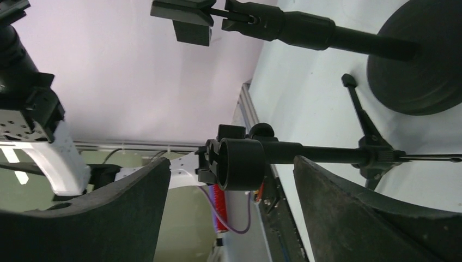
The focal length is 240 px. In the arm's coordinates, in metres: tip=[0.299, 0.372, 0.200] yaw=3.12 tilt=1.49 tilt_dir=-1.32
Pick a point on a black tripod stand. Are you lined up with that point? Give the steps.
Black tripod stand: at (241, 152)
Going straight down, the gripper lands at: (441, 176)
Error right in the picture ≈ 0.030 m, ignoring height (the point only appears left of the landing spot because of the viewpoint)
Error up in the picture ≈ -0.005 m, ignoring height (the point only appears above the landing spot because of the viewpoint)
Picture right, in the arm's axes = (cos(yaw), sin(yaw)) = (cos(3.12), sin(3.12)) = (-1.000, 0.022)
Picture up, in the arm's axes = (-sin(yaw), cos(yaw)) = (-0.022, -1.000)
Move = error right × picture right + error up × picture up = 0.030 × (-1.000, 0.022) + (-0.005) × (-0.022, -1.000) = (-0.030, 0.006) m
Goal = tip + move = (0.299, 0.372) + (-0.030, 0.006) = (0.269, 0.378) m
Distance to move = √((-0.030)² + 0.006²) = 0.031 m
Lined up (within 0.02 m)? 0.031 ≥ 0.02, so no
